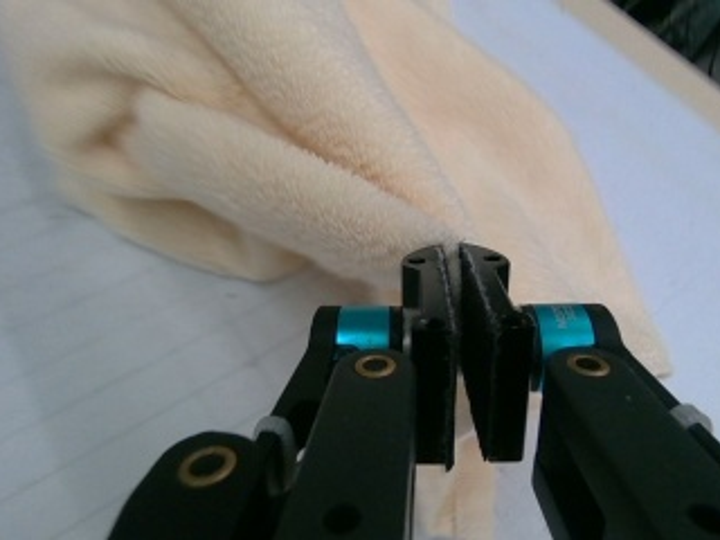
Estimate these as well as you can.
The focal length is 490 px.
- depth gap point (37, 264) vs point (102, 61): 1.8 inches
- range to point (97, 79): 6.8 inches
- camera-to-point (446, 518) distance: 6.4 inches
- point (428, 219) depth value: 5.2 inches
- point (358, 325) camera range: 3.4 inches
